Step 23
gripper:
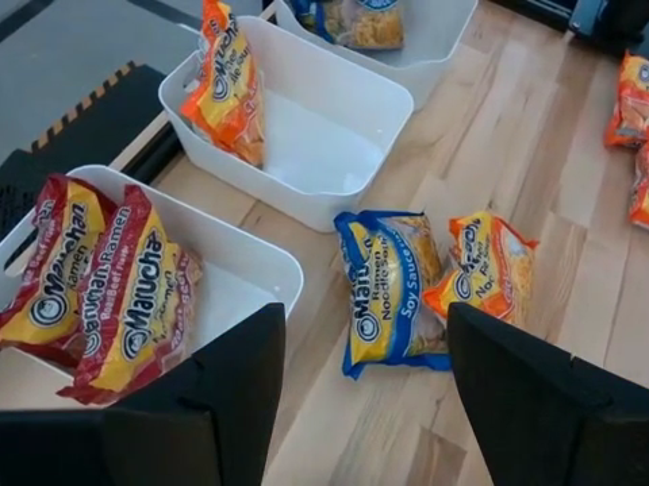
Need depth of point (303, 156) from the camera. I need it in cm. 44.9 cm.
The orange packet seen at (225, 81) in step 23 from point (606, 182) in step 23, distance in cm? 41.9 cm.
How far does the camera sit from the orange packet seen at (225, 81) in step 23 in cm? 36.4 cm.
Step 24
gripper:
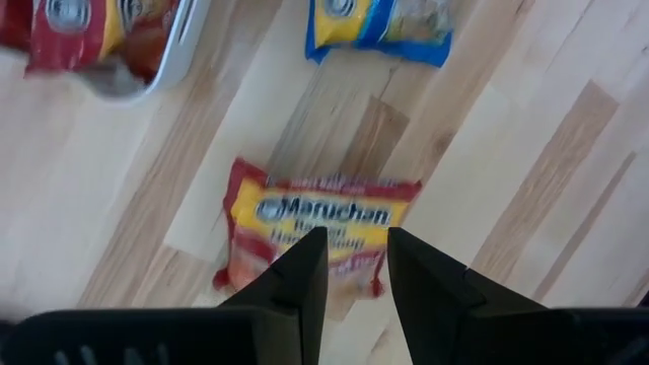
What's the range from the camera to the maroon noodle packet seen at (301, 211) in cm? 22.4 cm.
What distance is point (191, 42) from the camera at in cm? 20.1 cm.
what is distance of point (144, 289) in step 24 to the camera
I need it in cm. 26.2 cm.
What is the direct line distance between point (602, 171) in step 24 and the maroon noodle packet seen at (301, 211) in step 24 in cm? 30.6 cm.
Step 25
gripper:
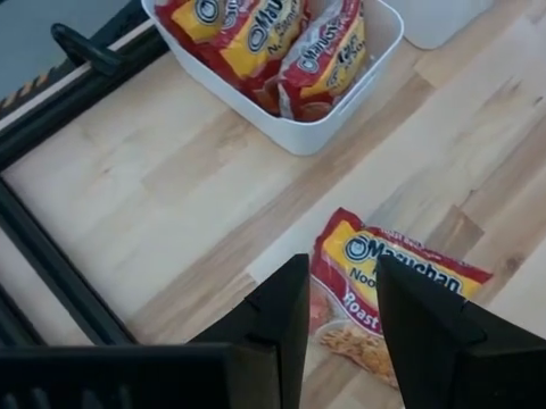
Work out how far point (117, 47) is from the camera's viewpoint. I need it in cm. 38.2 cm.
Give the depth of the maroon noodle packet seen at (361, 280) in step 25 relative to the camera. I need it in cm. 27.8 cm.
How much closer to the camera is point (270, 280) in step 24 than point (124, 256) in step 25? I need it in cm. 26.8 cm.
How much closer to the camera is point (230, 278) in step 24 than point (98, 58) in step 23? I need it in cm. 135.2 cm.
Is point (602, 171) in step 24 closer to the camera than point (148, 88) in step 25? Yes.
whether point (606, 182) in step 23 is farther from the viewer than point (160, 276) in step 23 Yes.
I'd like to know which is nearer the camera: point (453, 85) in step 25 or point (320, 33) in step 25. Point (320, 33) in step 25.
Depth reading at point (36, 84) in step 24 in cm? 21.5 cm.
